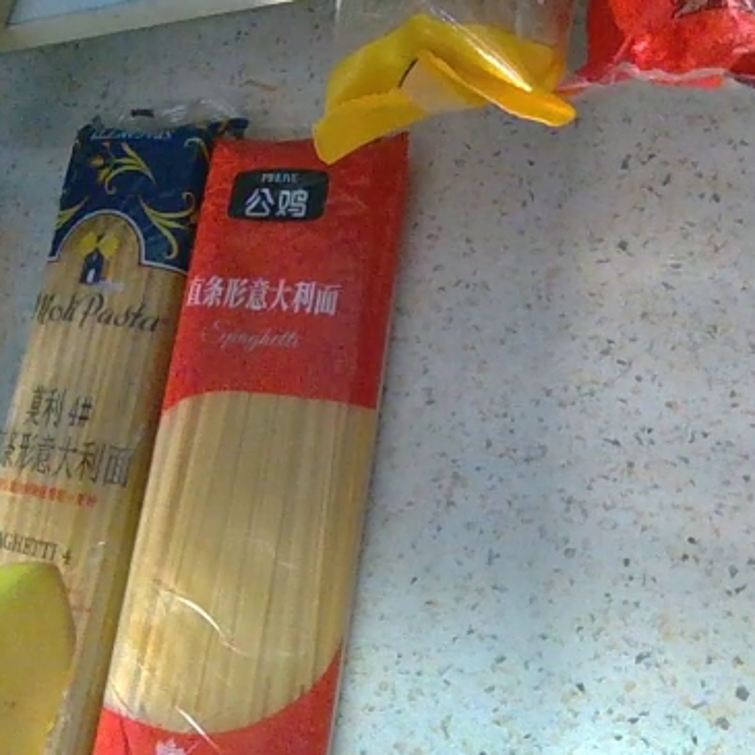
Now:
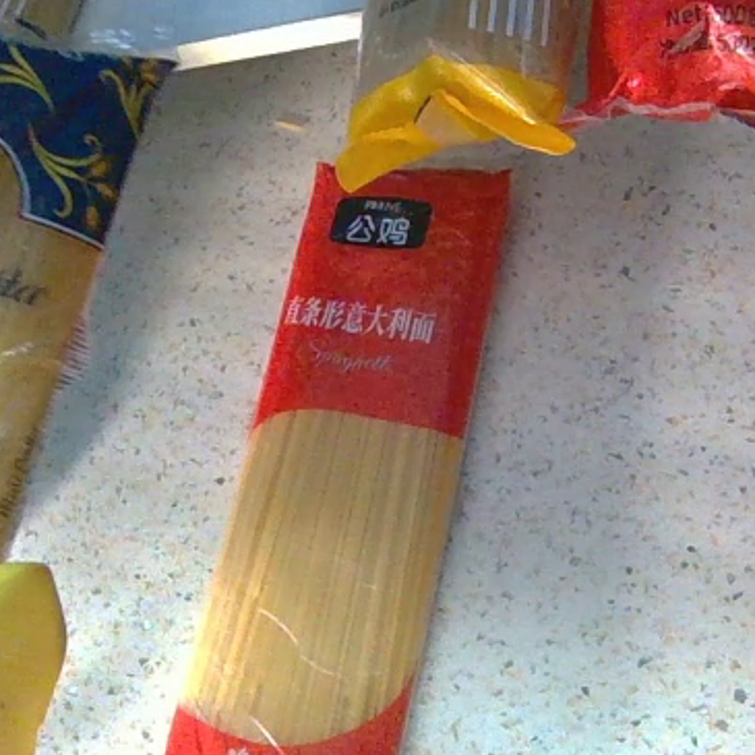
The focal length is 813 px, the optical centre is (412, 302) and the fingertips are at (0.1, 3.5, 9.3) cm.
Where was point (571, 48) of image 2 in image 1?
[569, 6]
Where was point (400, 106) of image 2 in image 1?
[382, 70]
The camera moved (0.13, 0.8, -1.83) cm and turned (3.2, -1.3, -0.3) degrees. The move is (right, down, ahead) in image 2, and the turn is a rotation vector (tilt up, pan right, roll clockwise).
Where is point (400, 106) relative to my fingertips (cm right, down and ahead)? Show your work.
Match in image 1: (382, 70)
Lens distortion: small
Without the rotation = (382, 70) rotated by (-3.2, 1.3, 0.3) degrees = (402, 118)
Shift in y = 118 - 106 = 12 px
Pixels from centre = 118 - 302 = -184 px
Depth = (focal length × move down - pixels from centre × move ahead) / shift = (813 × 0.8 - (-184) × (-1.83)) / 12 = (650.4 - 336.72) / 12 = 313.68 / 12 = 26.1 cm
Right of the camera = (x - centre x) × depth / focal length = (400 - 412) × 26.1 / 813 = -0.4 cm
Down from the camera = (y - centre y) × depth / focal length = (106 - 302) × 26.1 / 813 = -6.3 cm
Offset = (right, down, depth) - fingertips = (-0.4, -6.3, 26.1) - (0.1, 3.5, 9.3) = (-0.5, -9.8, 16.8) cm
Between the fingers? no
